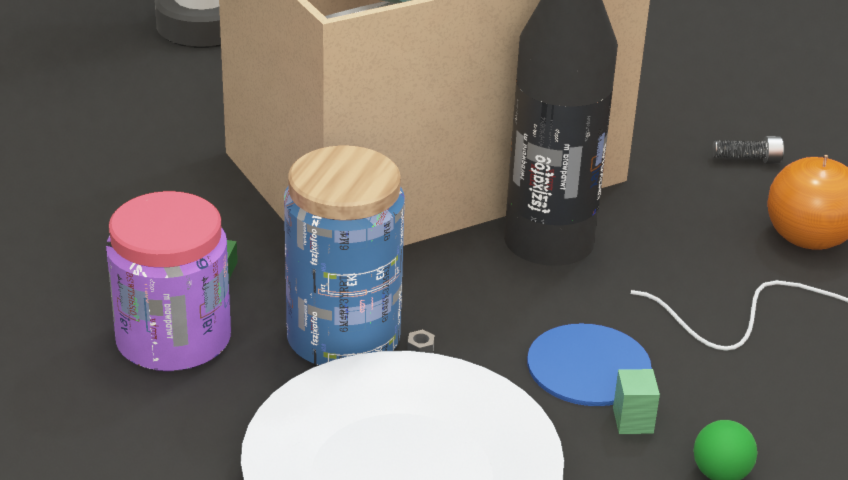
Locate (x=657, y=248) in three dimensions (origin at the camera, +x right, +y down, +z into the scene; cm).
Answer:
(19.5, 0.7, 129.6)

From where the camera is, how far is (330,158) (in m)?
1.113

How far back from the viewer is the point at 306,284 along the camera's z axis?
1.110m

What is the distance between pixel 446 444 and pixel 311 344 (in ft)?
0.430

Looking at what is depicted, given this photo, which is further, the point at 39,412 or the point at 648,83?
the point at 648,83

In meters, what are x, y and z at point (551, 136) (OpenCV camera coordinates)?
(0.099, -0.080, 1.202)

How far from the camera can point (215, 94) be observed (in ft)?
4.869

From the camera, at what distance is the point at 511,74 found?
1248 millimetres

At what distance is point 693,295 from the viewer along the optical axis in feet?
4.080

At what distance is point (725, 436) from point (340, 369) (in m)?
0.277

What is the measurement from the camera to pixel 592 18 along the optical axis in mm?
1162

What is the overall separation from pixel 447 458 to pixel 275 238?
0.987 ft

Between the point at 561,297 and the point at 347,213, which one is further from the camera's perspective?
the point at 561,297

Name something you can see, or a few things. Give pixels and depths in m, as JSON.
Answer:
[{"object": "bolt", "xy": [751, 149], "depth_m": 1.404}, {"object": "block", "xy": [636, 401], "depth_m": 1.087}]

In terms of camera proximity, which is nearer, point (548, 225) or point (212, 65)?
point (548, 225)

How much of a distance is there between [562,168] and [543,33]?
0.112 meters

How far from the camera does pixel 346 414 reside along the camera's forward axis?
1.101m

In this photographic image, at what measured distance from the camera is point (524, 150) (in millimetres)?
1224
